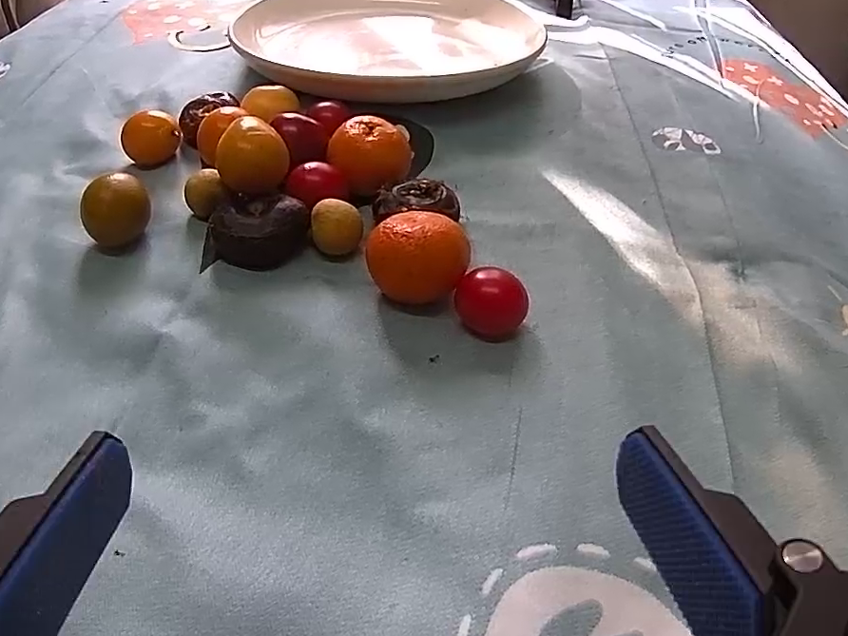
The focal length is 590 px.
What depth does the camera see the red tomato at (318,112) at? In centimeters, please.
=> 34.3 centimeters
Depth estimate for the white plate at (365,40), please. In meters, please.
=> 0.474 meters
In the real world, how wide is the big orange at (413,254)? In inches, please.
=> 1.7 inches
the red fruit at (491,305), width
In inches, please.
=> 1.2 inches
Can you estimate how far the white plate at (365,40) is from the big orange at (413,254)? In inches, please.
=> 11.9 inches
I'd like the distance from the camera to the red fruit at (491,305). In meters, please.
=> 0.232 meters
